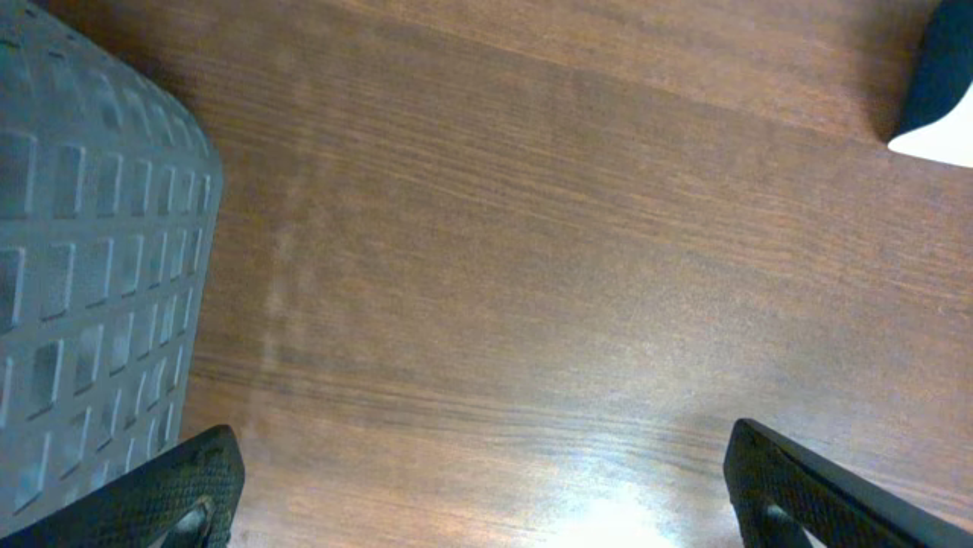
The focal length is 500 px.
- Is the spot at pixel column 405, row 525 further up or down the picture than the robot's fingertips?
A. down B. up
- A.
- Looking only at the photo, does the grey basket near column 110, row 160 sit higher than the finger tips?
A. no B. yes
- B.
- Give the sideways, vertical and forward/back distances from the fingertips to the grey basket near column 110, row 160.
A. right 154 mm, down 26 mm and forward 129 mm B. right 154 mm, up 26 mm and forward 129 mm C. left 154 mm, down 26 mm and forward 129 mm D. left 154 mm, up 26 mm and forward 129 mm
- D.
